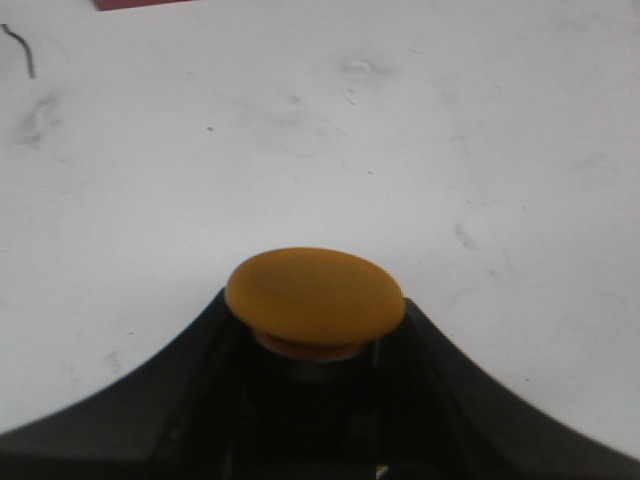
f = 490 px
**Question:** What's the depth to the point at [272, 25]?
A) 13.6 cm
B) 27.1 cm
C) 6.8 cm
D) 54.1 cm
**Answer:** B

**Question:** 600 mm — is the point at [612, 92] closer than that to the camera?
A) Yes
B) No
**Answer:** A

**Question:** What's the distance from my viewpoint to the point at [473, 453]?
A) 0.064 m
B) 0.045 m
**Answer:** A

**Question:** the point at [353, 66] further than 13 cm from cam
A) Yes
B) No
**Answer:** A

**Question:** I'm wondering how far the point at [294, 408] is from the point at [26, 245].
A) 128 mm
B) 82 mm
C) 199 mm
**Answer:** C

